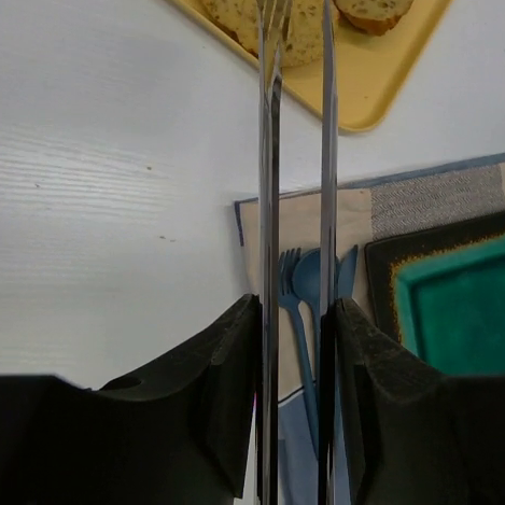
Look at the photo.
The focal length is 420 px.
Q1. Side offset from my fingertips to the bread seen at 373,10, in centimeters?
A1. Right: 4.8 cm.

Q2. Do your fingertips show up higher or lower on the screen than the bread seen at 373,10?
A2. Lower.

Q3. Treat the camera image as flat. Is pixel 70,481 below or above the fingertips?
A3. Below.

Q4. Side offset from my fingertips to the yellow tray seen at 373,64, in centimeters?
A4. Right: 5.4 cm.

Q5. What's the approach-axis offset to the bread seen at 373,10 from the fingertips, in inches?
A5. 9.6 in.

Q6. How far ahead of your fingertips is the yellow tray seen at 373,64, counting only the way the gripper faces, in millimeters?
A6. 255 mm.

